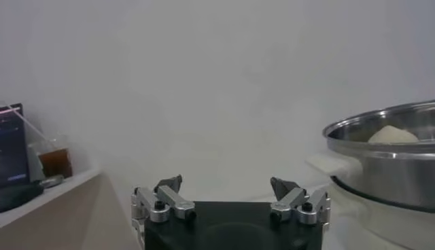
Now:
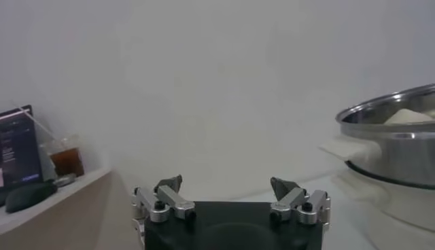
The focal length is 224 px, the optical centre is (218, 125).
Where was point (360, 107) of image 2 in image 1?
[347, 122]
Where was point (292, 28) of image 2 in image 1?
[286, 39]
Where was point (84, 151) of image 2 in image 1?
[73, 152]
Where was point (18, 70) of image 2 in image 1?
[10, 68]
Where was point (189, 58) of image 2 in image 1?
[184, 64]
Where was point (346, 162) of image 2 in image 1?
[332, 177]
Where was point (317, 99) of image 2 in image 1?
[308, 110]
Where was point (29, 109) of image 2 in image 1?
[19, 107]
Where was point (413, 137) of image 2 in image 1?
[394, 157]
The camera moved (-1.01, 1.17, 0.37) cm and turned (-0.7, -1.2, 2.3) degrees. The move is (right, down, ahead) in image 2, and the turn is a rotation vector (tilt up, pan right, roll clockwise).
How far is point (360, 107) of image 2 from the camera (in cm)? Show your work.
In image 1: (347, 122)
Lens distortion: small
Corrected for the turn = (347, 122) rotated by (0.7, 1.2, -2.3) degrees = (353, 114)
Shift in x = 353 - 360 = -7 px, too small to triangulate
Estimated depth: about 42.6 cm
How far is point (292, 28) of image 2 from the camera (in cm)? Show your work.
In image 1: (286, 39)
Lens distortion: small
Corrected for the turn = (286, 39) rotated by (0.7, 1.2, -2.3) degrees = (288, 32)
Shift in x = 288 - 292 = -4 px, too small to triangulate
Estimated depth: about 62.6 cm
